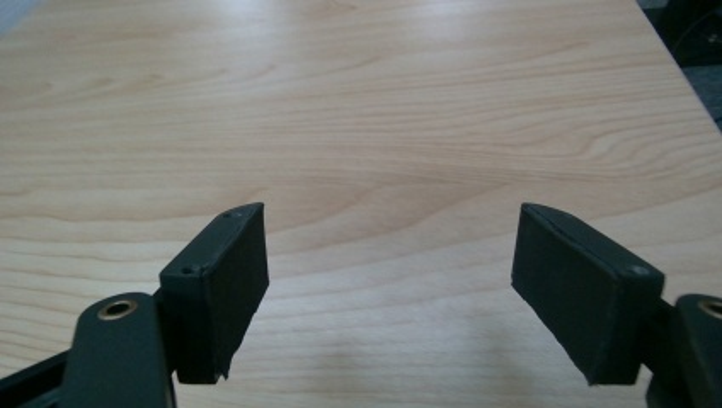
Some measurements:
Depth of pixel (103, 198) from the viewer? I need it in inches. 7.4 inches
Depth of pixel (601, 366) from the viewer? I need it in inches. 2.7 inches
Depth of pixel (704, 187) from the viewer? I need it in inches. 5.6 inches
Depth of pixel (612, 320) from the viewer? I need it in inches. 2.6 inches
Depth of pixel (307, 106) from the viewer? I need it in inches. 8.1 inches
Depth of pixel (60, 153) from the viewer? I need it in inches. 8.4 inches
